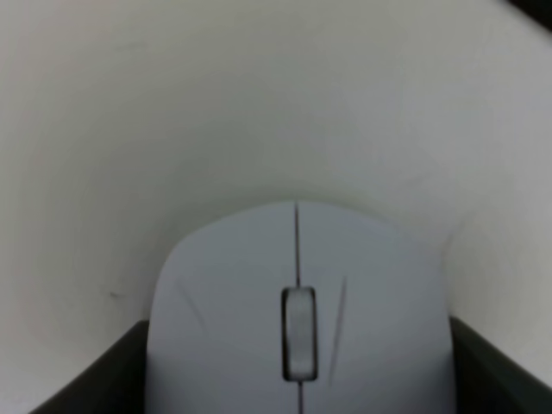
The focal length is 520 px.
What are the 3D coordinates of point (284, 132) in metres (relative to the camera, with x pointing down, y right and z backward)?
(-0.014, 0.002, -0.104)

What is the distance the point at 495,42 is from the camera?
0.321 ft

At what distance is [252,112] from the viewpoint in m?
0.103

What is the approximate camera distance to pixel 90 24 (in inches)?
3.92

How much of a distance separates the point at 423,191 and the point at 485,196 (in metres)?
0.012

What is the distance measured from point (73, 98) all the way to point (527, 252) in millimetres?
96

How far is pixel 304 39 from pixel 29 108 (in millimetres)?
55

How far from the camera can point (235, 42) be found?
9.9 cm

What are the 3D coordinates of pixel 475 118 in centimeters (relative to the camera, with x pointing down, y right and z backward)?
(-1.6, 3.9, -10.2)

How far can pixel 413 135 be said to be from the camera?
103 mm

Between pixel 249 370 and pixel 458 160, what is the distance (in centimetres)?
5.7

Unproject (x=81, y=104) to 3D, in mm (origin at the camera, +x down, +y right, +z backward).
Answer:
(-19, -38, -104)

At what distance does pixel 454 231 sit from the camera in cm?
10.8

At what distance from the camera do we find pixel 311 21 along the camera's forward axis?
0.321ft

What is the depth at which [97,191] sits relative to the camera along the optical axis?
0.355 ft

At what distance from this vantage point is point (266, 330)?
0.313 ft

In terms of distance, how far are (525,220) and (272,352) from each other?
0.188ft
